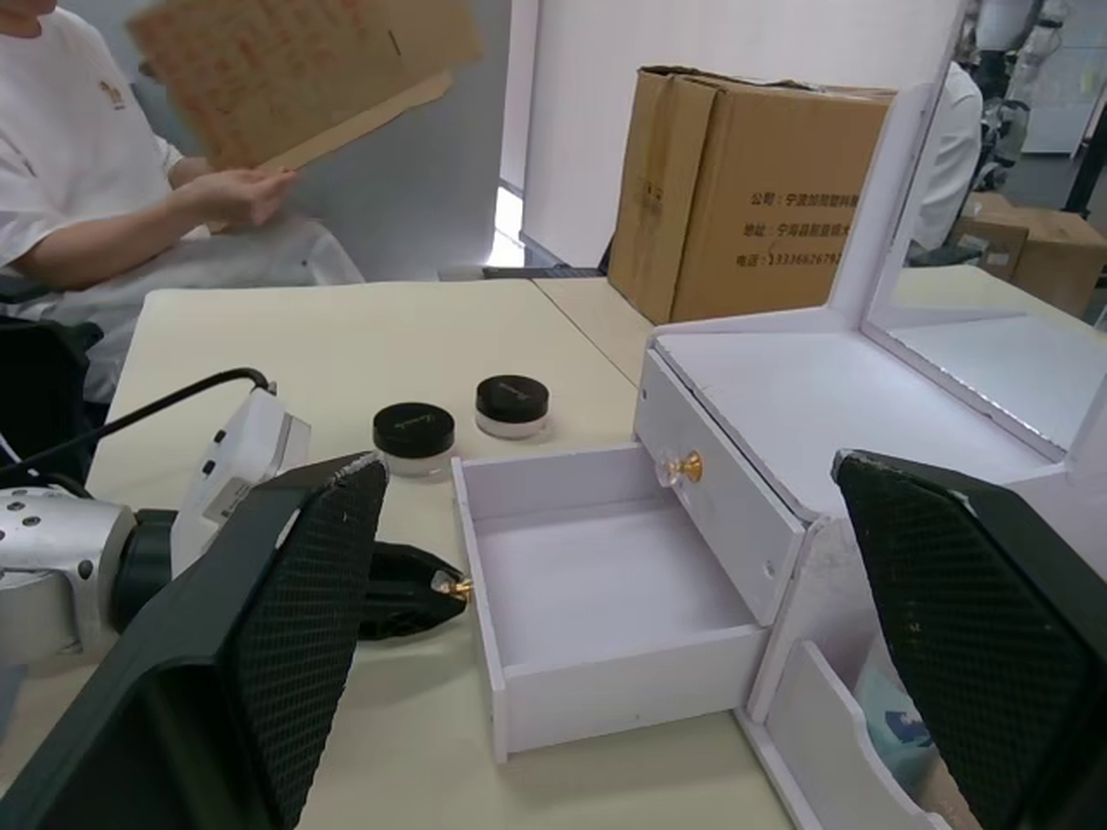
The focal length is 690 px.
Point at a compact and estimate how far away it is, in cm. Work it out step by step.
Location: (512, 405)
Edges: (476, 407), (549, 407)
Apparent size = 549 − 476 = 73 px
Physical size ≈ 5.0 cm
Distance from the camera = focal length × physical size / apparent size = 690 × 5.0 / 73 = 47.3 cm
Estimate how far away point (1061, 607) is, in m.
0.062
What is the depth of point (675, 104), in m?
0.623
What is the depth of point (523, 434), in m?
0.471
